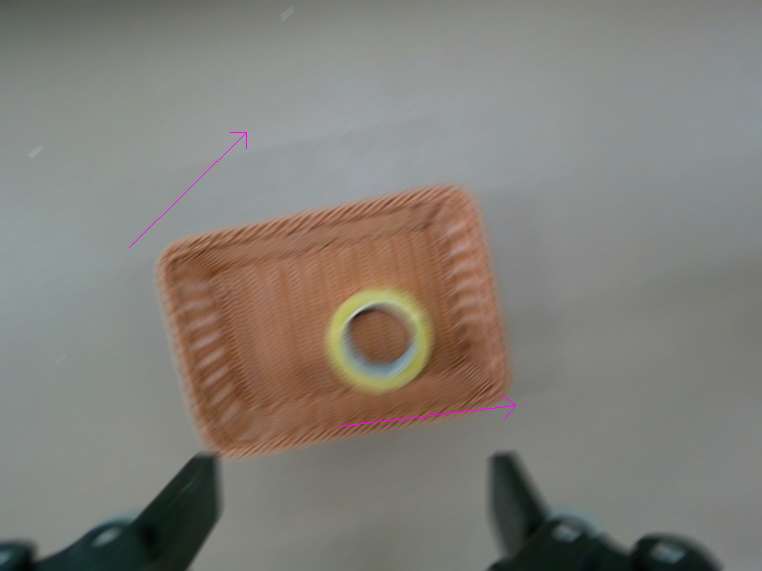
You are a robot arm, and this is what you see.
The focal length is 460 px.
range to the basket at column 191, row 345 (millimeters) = 493
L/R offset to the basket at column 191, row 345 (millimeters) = left: 198
